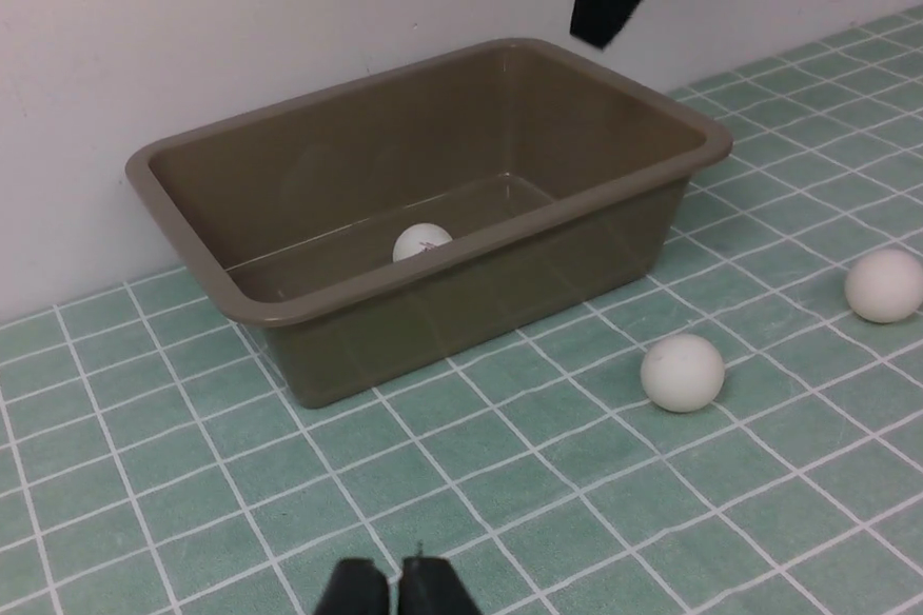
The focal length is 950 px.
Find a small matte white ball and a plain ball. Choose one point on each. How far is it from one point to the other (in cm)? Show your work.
Small matte white ball: pixel (683, 370), depth ≈ 47.5 cm
Plain ball: pixel (888, 280), depth ≈ 51.3 cm
Difference in the image plane ≈ 13.2 cm
Depth difference = 51.3 − 47.5 = 3.8 cm
Distance = √(difference in the image plane² + depth difference²) = √(13.2² + 3.8²) = 13.7 cm
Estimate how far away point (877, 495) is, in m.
0.441
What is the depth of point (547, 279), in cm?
54.1
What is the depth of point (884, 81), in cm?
76.7
